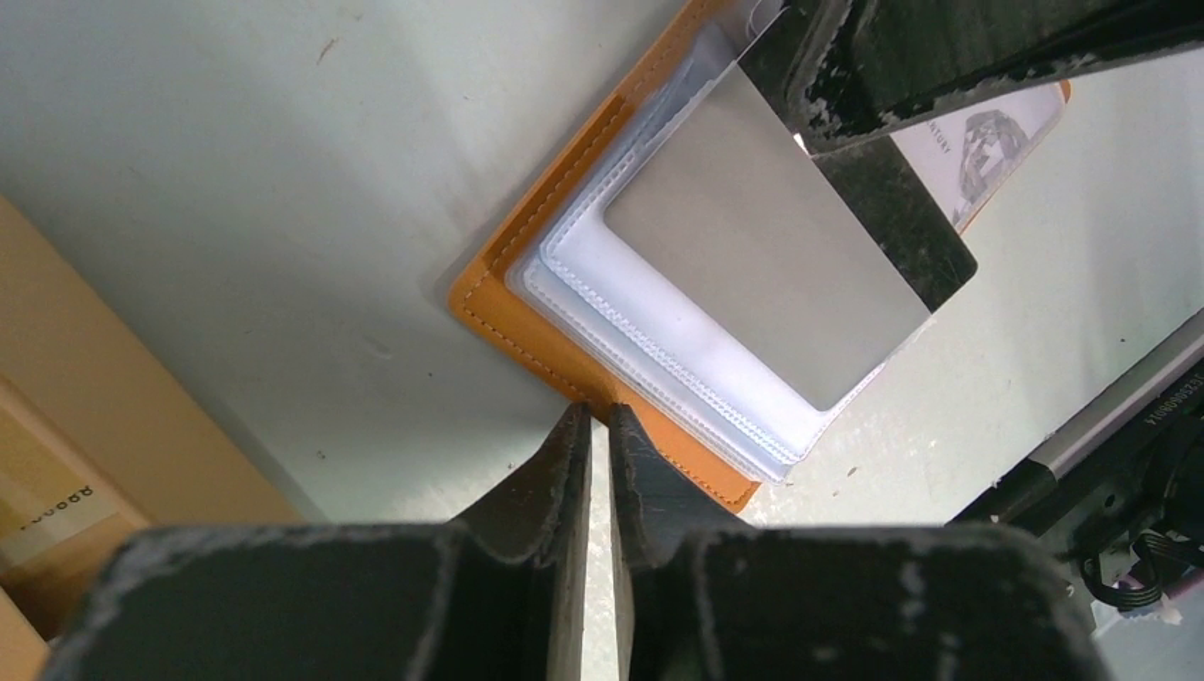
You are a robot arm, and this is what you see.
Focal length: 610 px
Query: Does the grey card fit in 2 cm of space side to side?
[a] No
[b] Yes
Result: a
